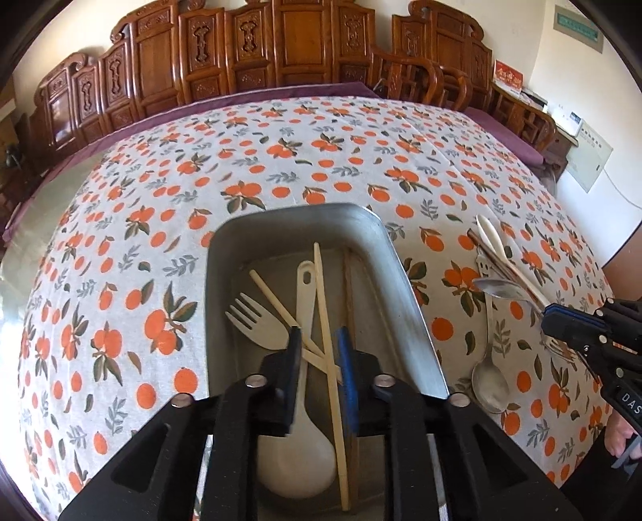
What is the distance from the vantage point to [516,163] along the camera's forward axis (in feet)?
1.290

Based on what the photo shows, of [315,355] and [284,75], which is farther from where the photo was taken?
[284,75]

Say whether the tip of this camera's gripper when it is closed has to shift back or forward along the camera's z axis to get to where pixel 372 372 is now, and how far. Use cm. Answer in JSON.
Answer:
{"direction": "back", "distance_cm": 4.3}

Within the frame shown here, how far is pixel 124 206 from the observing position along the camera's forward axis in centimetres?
25.6

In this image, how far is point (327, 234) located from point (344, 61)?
1160 mm

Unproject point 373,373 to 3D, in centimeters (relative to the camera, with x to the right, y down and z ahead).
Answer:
(2.0, 3.8, 8.7)

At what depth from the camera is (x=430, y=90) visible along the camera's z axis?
0.555 meters

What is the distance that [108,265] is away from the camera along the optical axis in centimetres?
20.2

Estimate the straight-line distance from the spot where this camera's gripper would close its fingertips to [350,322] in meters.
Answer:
0.058

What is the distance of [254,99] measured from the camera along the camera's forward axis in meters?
0.767

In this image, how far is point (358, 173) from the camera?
29.2cm

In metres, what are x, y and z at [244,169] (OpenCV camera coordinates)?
(-0.099, -0.134, 0.291)

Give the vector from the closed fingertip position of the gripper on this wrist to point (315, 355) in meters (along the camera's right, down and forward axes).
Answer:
(-0.003, 0.020, 0.028)

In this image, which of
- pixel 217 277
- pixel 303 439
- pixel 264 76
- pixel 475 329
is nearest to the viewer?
pixel 303 439

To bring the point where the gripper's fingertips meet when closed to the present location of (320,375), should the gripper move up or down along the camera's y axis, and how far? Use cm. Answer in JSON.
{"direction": "down", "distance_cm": 3.6}

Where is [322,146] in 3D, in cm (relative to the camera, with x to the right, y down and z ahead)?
(0.2, -18.5, 32.9)

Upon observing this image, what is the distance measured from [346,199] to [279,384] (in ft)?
0.725

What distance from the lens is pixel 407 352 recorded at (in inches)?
6.07

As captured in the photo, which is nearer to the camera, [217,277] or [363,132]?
[217,277]

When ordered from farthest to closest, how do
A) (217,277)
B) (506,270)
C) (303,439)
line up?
(506,270)
(217,277)
(303,439)

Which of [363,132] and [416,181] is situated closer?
[416,181]

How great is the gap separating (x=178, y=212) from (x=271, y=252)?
14.2 cm

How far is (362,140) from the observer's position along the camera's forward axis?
0.347 meters

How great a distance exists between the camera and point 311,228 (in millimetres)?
191

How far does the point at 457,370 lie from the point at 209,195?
310mm

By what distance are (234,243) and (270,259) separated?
3.9cm

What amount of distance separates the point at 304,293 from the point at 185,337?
0.103 metres
